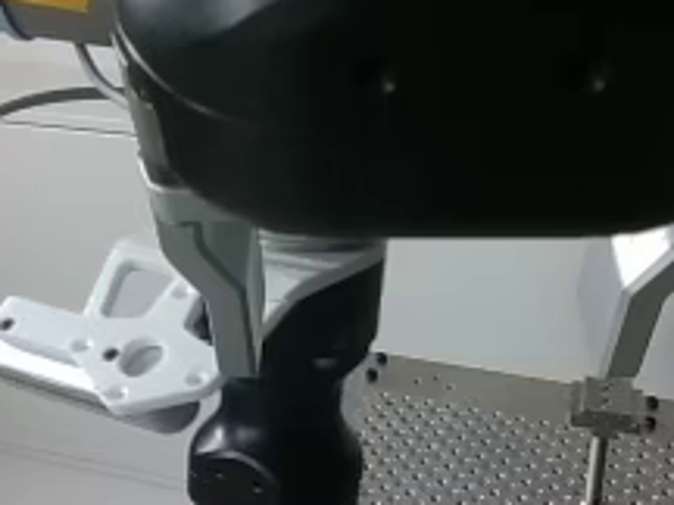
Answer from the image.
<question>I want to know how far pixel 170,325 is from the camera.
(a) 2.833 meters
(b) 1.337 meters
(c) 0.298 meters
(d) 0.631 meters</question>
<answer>c</answer>
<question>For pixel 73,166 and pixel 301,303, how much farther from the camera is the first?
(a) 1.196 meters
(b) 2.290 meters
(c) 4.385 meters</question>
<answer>a</answer>
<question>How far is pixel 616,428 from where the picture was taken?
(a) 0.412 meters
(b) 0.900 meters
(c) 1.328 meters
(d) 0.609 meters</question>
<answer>d</answer>
